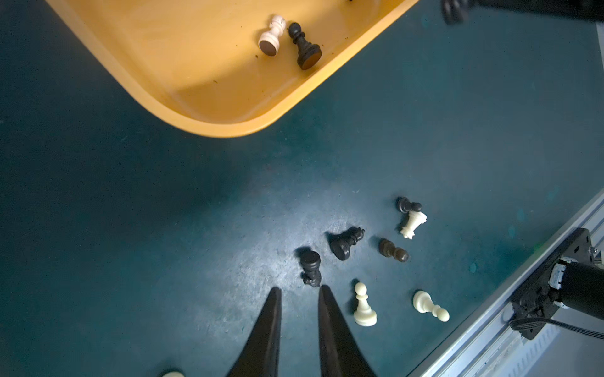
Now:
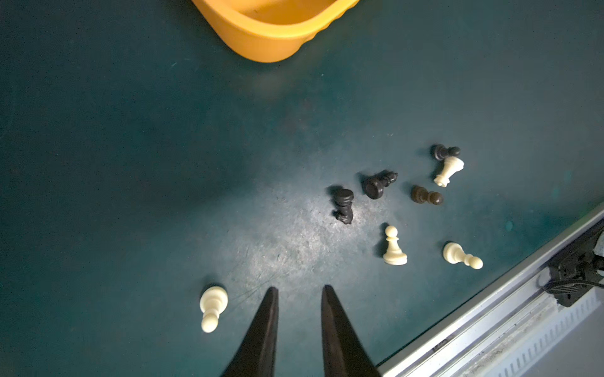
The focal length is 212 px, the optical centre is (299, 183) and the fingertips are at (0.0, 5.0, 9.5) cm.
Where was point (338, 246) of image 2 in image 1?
[307, 309]
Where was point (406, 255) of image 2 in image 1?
[376, 314]
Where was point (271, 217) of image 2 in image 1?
[235, 288]
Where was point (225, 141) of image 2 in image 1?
[181, 213]
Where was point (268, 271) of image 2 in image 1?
[232, 347]
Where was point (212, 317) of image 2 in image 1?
out of view
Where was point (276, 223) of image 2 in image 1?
[239, 294]
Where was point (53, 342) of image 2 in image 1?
out of view
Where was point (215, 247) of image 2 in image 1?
[171, 329]
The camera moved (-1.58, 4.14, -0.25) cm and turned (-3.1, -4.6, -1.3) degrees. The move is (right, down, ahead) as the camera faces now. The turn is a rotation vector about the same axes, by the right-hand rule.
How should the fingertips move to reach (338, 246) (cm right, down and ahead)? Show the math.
Match in image 1: (307, 309)
Lens distortion: small, but non-square pixels can throw off triangulation
Estimated depth ≈ 19.7 cm
Right of the camera ≈ 3.6 cm
Down from the camera ≈ 5.5 cm
From the fingertips = (right, down, depth) − fingertips = (3.6, 5.5, 19.7) − (0.0, 5.0, 9.5) = (3.6, 0.5, 10.2) cm
Is that point where the fingertips would close? no
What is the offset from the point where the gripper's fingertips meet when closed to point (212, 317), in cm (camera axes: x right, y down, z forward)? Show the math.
Match in image 1: out of view, so can't triangulate
Estimated depth ≈ 15.4 cm
Right of the camera ≈ -6.3 cm
Down from the camera ≈ 9.2 cm
From the fingertips = (right, down, depth) − fingertips = (-6.3, 9.2, 15.4) − (0.0, 5.0, 9.5) = (-6.3, 4.2, 5.9) cm
Is that point where the fingertips would close? no
